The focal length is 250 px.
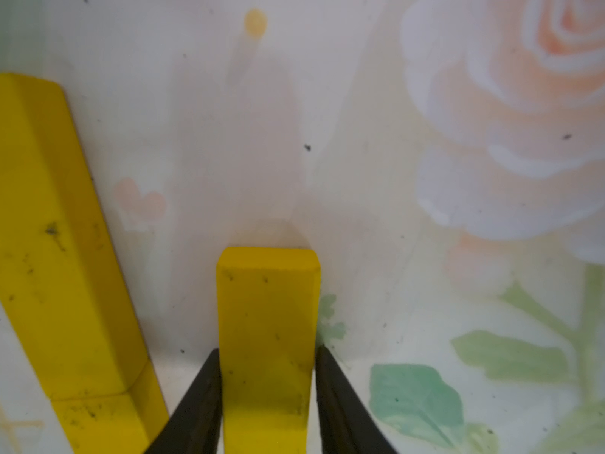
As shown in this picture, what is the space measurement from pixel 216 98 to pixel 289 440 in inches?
4.29

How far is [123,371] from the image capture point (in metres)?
0.078

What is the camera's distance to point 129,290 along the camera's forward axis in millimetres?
84

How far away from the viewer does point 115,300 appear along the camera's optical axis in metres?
0.077

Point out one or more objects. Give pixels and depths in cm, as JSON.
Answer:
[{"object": "short yellow block", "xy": [267, 307], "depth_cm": 7.5}]

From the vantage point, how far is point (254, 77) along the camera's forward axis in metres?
0.070

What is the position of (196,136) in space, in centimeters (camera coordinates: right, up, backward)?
(-3.2, 2.6, -7.3)

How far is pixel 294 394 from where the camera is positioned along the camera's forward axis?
0.281ft

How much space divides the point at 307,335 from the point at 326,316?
0.017 meters

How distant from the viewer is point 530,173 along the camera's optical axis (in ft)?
0.284

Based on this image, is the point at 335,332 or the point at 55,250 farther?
the point at 335,332

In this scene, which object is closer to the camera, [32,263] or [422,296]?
[32,263]

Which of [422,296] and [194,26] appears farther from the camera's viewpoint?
[422,296]

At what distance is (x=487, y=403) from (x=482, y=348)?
2.6 centimetres

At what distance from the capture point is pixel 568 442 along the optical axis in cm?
12.4

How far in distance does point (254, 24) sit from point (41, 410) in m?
0.162

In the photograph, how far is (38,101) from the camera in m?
0.056

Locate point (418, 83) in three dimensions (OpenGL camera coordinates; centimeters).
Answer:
(3.2, 3.8, -7.5)
